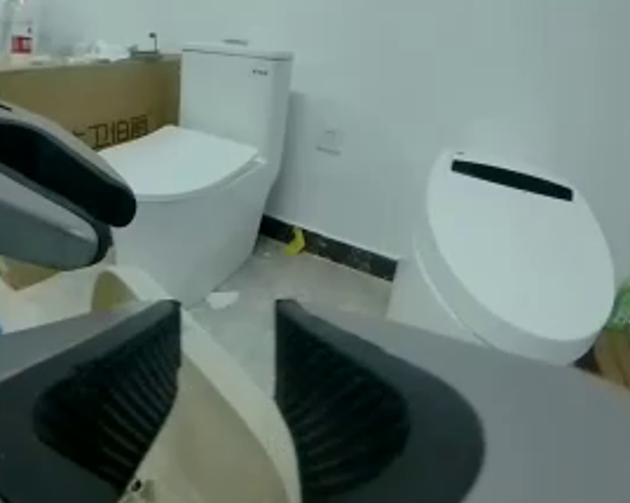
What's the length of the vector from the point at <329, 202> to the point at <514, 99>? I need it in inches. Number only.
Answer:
26.9
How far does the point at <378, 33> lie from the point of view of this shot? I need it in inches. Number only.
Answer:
37.8
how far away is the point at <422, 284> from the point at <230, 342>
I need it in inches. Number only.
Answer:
21.4
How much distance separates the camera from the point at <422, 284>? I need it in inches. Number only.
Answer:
27.1
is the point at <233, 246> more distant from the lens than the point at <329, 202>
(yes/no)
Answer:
No
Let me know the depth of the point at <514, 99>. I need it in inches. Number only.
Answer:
37.2
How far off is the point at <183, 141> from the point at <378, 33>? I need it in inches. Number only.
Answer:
27.1
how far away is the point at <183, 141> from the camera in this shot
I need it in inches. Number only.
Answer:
37.9
